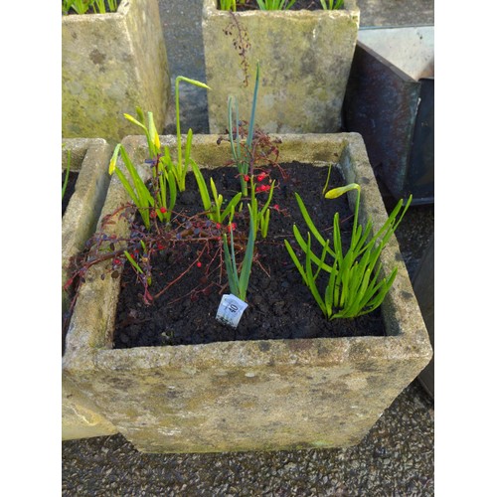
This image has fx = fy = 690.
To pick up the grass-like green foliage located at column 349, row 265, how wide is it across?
Best guess: 6.4 in.
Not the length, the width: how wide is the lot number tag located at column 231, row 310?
It's about 1.4 in across.
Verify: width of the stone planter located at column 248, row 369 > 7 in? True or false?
True.
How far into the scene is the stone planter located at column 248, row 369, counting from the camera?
About 31.0 in.
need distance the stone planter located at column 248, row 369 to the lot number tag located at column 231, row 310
It comes to 3.0 in.
